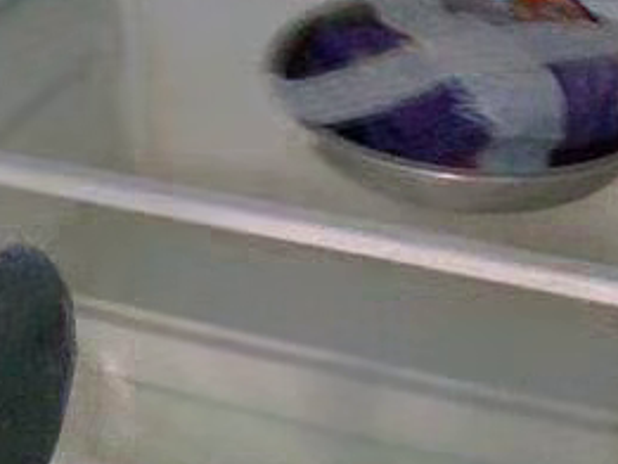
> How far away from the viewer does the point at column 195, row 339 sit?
About 57.2 centimeters.
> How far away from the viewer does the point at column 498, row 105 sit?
About 34.0 centimeters.
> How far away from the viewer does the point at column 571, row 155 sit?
About 32.9 centimeters.
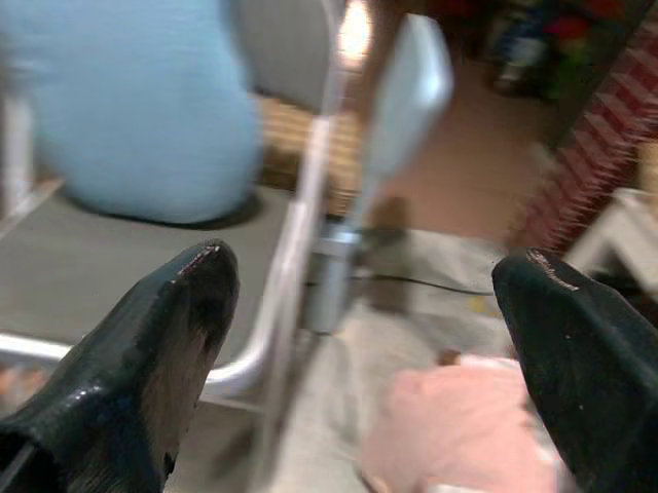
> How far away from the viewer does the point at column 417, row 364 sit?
About 96.5 centimeters.
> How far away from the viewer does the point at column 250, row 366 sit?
About 45.5 centimeters.
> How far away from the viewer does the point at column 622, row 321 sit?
About 6.7 centimeters.
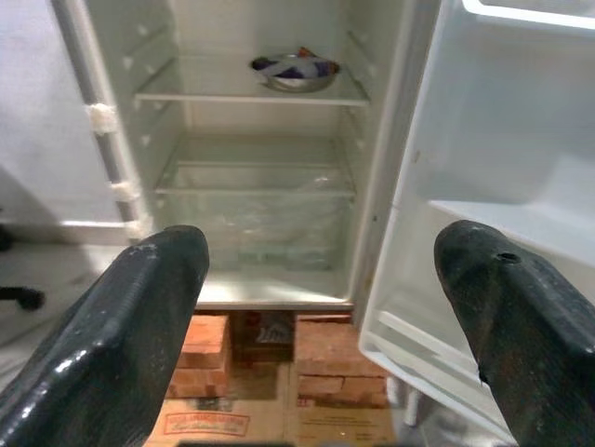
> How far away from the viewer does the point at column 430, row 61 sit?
About 39.0 centimeters.
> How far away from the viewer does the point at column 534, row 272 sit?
About 6.9 centimeters.
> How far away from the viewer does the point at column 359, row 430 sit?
About 81.5 centimeters.
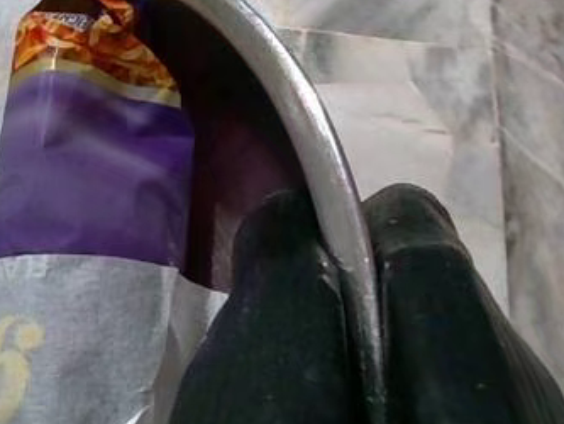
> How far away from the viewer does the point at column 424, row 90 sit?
About 104.9 centimeters.
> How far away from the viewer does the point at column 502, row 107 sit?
About 102.7 centimeters.
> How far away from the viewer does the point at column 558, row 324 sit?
About 85.0 centimeters.
